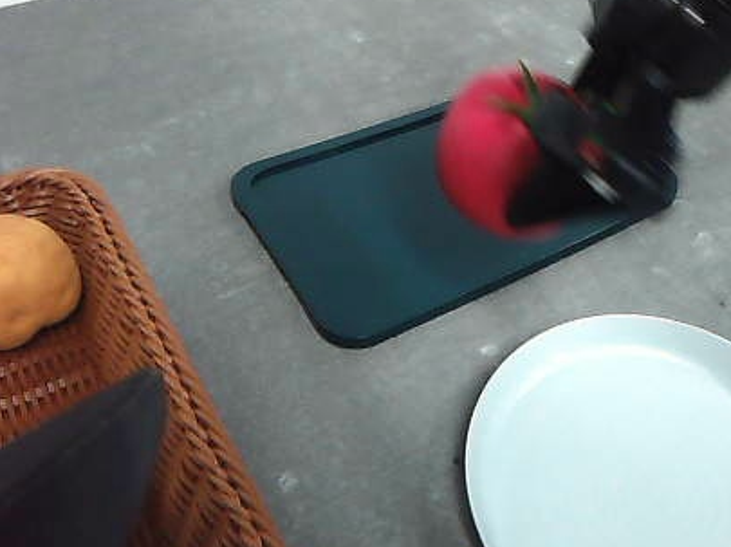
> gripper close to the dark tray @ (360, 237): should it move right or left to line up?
left
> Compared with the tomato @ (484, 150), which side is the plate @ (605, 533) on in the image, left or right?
right
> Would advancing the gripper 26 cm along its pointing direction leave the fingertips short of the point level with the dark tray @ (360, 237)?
yes
